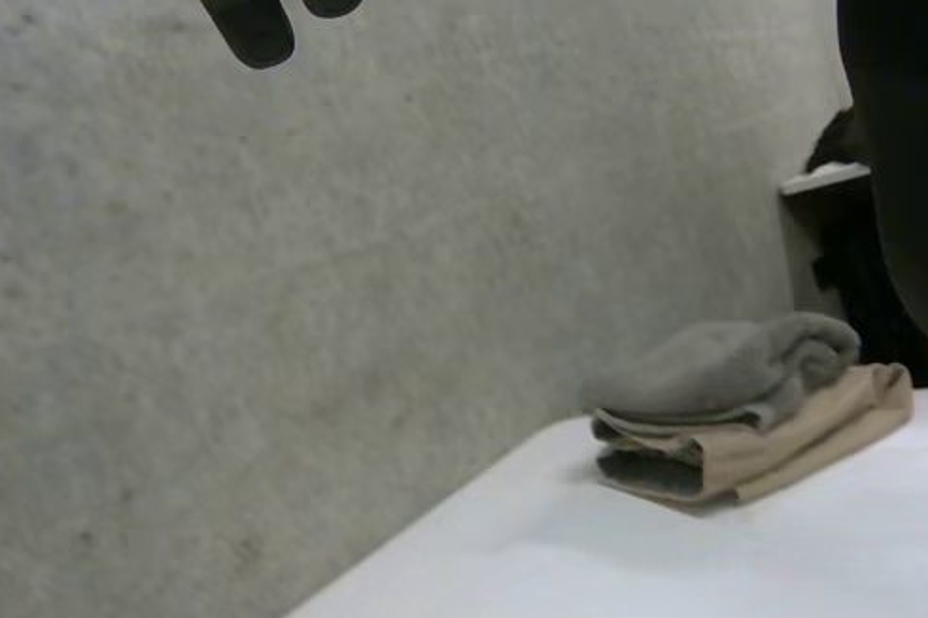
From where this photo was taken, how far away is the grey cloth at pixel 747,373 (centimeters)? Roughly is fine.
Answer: 62 cm
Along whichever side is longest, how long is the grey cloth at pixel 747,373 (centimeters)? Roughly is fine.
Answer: 25 cm
